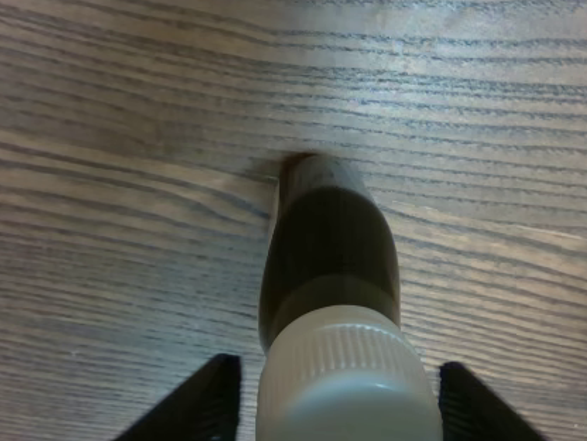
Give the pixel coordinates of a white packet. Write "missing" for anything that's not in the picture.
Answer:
missing
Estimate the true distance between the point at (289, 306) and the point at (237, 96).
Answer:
0.093 m
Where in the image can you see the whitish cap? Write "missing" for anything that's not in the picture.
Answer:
(349, 400)
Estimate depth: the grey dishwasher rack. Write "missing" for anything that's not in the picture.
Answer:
missing
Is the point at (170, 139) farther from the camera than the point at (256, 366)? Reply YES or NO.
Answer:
NO
